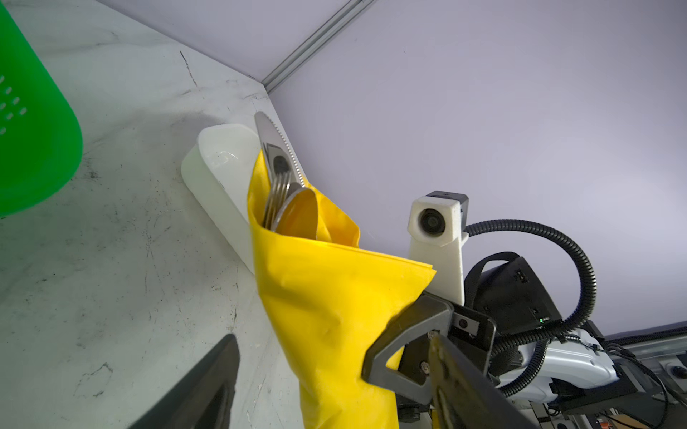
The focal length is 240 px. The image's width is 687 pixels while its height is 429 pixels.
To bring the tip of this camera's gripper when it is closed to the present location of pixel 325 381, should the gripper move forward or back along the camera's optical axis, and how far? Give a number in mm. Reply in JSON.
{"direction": "forward", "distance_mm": 28}

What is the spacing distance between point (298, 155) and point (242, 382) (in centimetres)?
61.0

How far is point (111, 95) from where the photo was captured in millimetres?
313

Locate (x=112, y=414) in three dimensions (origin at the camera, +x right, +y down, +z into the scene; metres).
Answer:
(-0.189, 0.160, 0.202)

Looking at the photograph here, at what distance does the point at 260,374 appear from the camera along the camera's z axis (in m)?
0.333

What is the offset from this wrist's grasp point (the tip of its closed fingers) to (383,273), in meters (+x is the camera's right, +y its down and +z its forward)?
(0.026, -0.019, 0.040)

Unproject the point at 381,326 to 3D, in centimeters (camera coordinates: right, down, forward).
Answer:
(2.6, 6.3, 14.3)

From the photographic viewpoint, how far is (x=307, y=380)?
0.394ft

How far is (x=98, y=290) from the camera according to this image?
0.741ft

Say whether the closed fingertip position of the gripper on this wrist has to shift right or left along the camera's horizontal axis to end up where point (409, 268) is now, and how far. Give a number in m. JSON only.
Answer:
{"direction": "right", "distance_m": 0.043}

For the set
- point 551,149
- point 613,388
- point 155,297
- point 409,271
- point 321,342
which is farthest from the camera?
point 551,149

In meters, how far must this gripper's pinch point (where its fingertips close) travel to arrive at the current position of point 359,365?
0.049

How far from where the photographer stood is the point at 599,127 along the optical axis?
0.533 meters

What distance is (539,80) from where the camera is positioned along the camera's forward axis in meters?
0.554

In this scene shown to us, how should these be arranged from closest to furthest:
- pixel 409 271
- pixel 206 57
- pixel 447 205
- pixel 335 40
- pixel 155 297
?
1. pixel 409 271
2. pixel 447 205
3. pixel 155 297
4. pixel 206 57
5. pixel 335 40

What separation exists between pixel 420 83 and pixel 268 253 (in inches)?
26.82

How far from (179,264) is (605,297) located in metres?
0.903

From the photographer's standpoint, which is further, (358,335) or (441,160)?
(441,160)

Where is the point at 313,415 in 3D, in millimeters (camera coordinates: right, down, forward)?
(-12, 100, 126)

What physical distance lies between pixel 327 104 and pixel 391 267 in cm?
68.2

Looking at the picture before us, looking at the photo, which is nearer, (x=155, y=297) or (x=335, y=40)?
(x=155, y=297)

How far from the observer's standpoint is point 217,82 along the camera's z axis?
524mm

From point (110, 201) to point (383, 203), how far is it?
1.969 feet

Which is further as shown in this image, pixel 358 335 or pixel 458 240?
pixel 458 240

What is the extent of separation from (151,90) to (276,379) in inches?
17.62

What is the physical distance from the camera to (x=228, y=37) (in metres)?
0.550

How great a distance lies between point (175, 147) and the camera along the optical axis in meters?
0.366
